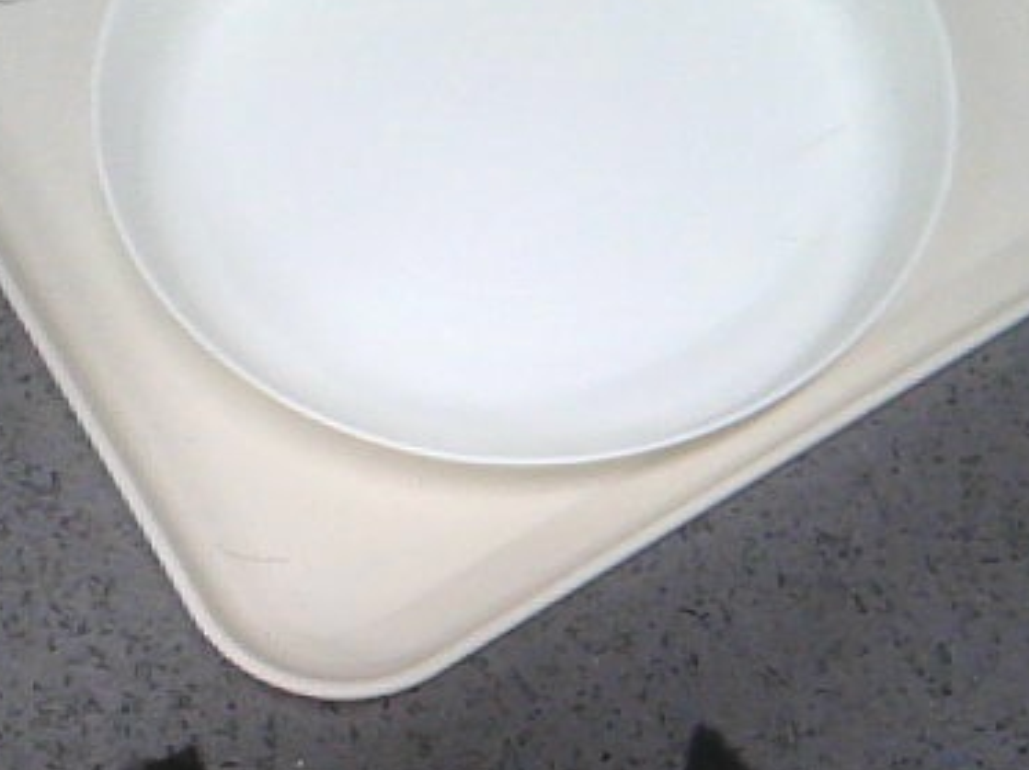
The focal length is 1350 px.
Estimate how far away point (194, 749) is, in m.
0.262
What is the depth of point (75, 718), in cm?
26.5
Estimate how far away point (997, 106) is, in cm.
31.1
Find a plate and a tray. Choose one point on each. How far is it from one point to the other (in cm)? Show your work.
Plate: at (495, 202), depth ≈ 30.4 cm
Tray: at (343, 567), depth ≈ 27.4 cm
Gap in the image plane ≈ 8.7 cm
Depth gap = 30.4 - 27.4 = 3.0 cm
Distance = √(gap in the image plane² + depth gap²) = √(8.7² + 3.0²) = 9.2 cm
